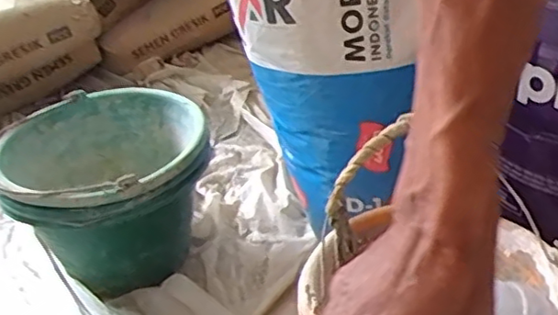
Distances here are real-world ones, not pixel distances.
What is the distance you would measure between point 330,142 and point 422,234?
413 mm

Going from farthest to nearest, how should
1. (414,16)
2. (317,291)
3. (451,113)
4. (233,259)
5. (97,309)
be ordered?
(233,259) → (97,309) → (414,16) → (317,291) → (451,113)

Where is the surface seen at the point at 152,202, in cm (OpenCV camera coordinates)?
(-14.3, 5.1, 70.2)

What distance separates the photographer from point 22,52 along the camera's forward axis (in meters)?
1.237

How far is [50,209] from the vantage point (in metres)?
0.679

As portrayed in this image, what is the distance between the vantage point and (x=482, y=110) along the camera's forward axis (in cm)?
29.5

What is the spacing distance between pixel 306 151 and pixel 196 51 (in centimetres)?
85.5

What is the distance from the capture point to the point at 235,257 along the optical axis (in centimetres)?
86.0

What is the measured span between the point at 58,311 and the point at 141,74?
2.276ft

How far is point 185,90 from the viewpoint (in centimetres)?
130.5

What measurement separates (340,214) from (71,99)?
48.3cm

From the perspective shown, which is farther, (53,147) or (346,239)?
(53,147)

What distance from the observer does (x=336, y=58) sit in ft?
2.177

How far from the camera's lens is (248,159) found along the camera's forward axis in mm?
1078

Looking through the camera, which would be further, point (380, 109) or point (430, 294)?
point (380, 109)

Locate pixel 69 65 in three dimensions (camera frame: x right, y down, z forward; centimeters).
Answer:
(-44.9, -19.6, 132.3)

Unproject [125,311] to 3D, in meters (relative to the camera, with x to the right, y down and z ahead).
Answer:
(-0.194, 0.195, 0.778)

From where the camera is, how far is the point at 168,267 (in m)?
0.835

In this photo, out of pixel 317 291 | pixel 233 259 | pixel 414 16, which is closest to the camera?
pixel 317 291

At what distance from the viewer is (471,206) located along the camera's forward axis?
0.299 m

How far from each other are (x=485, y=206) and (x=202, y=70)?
1176 mm

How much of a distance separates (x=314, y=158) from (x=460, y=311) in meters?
0.457

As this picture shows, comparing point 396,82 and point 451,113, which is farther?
point 396,82
